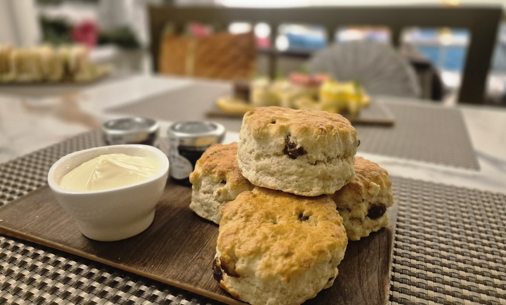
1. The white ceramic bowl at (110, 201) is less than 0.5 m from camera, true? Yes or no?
Yes.
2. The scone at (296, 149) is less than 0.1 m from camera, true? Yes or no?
No.
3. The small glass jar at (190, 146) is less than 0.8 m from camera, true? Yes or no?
Yes.
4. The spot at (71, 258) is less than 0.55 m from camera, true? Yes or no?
Yes.
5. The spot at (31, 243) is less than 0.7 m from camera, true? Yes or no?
Yes.
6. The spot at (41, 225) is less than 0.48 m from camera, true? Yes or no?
Yes.
